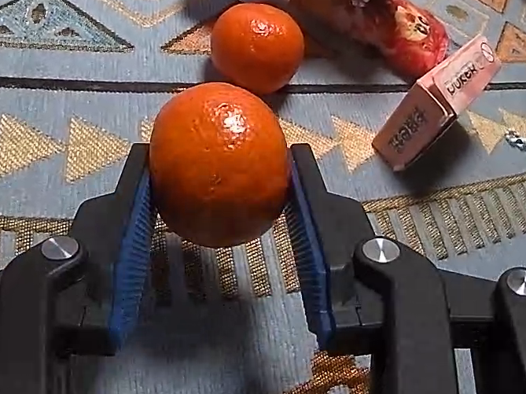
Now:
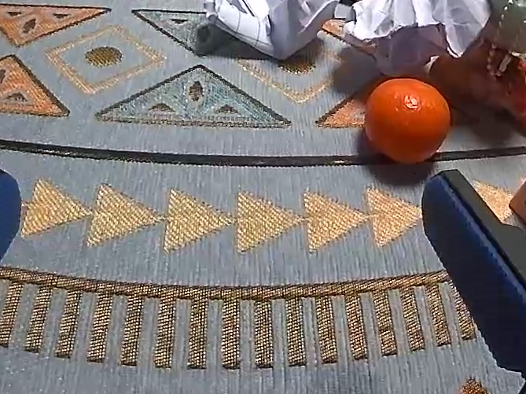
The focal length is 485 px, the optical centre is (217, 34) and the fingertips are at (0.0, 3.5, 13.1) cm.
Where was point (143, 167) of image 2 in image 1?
out of view
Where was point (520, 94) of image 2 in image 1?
[388, 30]
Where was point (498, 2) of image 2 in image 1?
out of view
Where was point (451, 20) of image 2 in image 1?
out of view
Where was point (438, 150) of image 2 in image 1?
[290, 82]
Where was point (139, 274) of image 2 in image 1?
out of view
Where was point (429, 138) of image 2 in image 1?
[279, 67]
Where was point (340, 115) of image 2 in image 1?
[188, 41]
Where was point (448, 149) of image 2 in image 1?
[304, 81]
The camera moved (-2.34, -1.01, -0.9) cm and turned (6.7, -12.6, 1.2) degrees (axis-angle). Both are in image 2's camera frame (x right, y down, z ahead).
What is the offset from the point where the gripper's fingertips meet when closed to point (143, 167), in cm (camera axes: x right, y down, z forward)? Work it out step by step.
Match in image 1: out of view, so can't triangulate
Estimated depth ≈ 19.4 cm
Right of the camera ≈ -3.1 cm
Down from the camera ≈ 5.5 cm
From the fingertips = (right, down, depth) - fingertips = (-3.1, 5.5, 19.4) - (0.0, 3.5, 13.1) = (-3.1, 2.0, 6.3) cm
Would the fingertips close on that exact spot? no
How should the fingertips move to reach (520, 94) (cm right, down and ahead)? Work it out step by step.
Match in image 1: (388, 30)
Lens distortion: too large to triangulate
Estimated depth ≈ 21.4 cm
Right of the camera ≈ 15.6 cm
Down from the camera ≈ 3.1 cm
From the fingertips = (right, down, depth) - fingertips = (15.6, 3.1, 21.4) - (0.0, 3.5, 13.1) = (15.6, -0.4, 8.3) cm
Would the fingertips close on that exact spot? no
